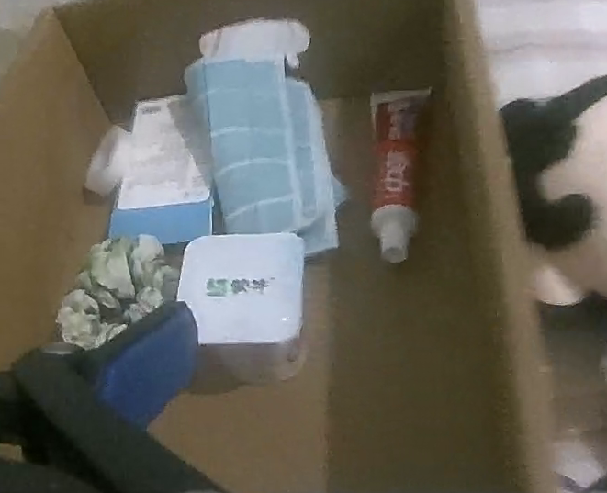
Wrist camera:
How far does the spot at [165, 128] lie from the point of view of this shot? roughly 474 mm
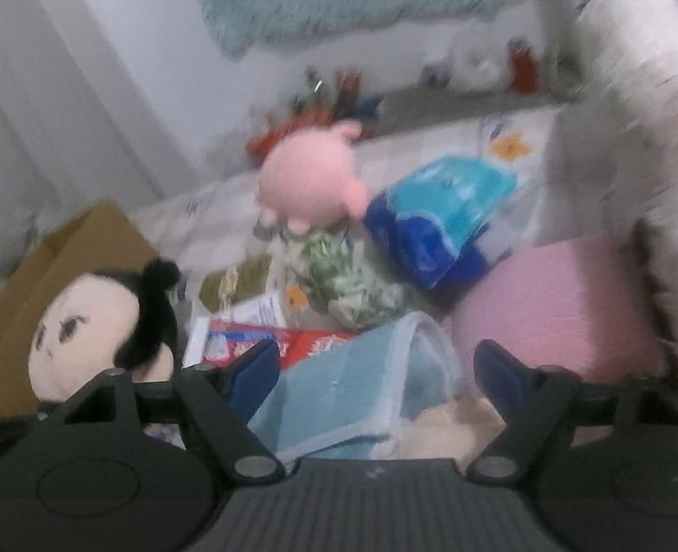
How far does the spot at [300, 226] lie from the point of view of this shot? roughly 304 mm
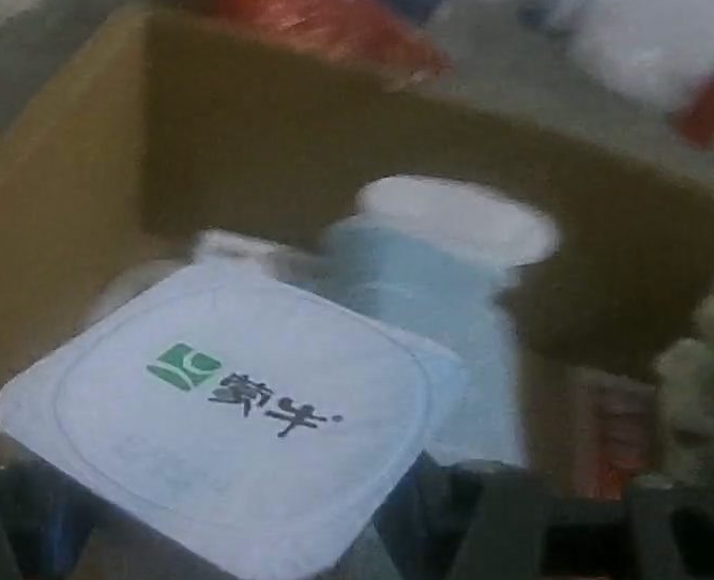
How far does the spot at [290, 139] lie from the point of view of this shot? roughly 311 mm
